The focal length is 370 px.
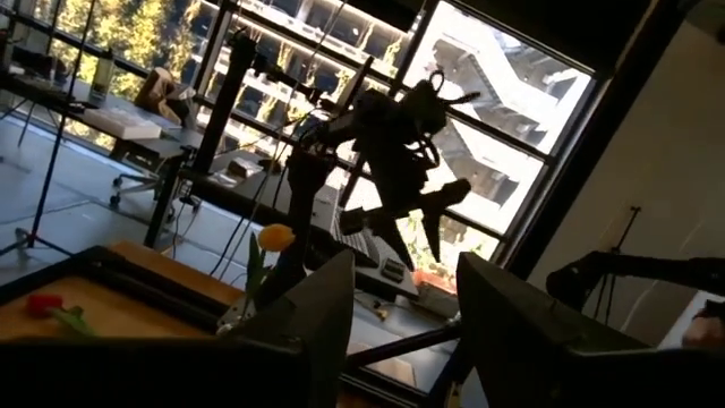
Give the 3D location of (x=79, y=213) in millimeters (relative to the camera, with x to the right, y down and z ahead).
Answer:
(-1865, 39, 2365)

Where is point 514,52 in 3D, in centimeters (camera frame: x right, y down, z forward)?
(134.0, -139.4, 327.7)

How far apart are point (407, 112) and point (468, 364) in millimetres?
491

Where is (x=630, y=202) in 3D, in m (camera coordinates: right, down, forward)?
(2.379, -0.048, 3.266)

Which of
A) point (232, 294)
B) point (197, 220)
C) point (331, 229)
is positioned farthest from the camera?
point (197, 220)

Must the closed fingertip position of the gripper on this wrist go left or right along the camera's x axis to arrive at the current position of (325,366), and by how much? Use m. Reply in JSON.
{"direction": "left", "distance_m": 0.018}

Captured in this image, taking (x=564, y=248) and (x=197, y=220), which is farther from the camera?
(x=564, y=248)

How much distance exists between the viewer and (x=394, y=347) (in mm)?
690

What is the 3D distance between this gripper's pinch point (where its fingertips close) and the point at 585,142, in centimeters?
59.2

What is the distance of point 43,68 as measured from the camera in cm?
199.4

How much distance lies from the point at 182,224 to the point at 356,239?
2102 mm

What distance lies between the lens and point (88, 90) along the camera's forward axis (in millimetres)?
2152

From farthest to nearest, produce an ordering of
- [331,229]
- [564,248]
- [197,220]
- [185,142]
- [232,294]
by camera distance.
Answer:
1. [564,248]
2. [197,220]
3. [185,142]
4. [331,229]
5. [232,294]

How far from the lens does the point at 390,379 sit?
784 millimetres

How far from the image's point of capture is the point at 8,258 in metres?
1.76

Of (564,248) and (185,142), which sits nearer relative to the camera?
(185,142)

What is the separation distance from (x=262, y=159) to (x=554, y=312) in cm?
145.3

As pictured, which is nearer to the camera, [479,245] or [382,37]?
[382,37]

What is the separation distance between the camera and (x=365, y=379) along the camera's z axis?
2.472 feet

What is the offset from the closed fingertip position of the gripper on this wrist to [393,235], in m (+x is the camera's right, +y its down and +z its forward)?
(0.028, 0.019, 0.393)

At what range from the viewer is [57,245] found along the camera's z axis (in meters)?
2.00

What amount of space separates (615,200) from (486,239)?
1184 mm

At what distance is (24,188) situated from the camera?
2.33 meters

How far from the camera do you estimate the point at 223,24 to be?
3.13 m

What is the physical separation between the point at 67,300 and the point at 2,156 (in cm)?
287.6

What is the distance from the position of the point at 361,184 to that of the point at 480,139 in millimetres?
1207

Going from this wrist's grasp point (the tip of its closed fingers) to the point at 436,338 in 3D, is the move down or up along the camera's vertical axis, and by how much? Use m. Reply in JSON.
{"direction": "down", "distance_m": 0.222}
